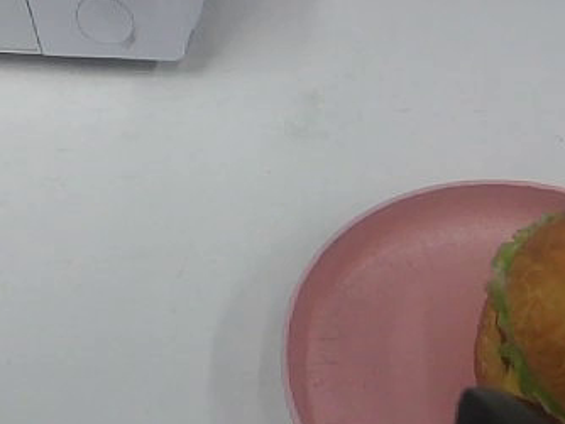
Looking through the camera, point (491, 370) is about 0.36 m away.
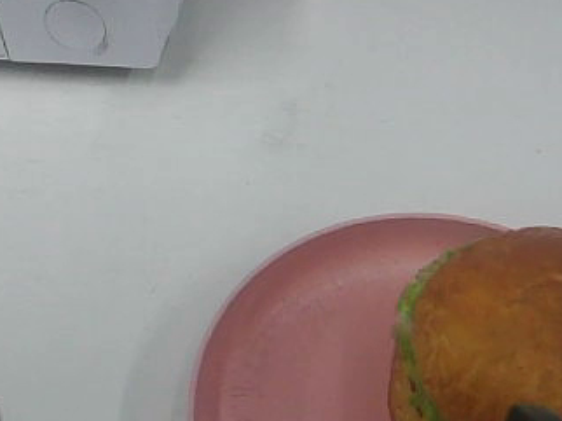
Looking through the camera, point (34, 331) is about 0.41 m away.
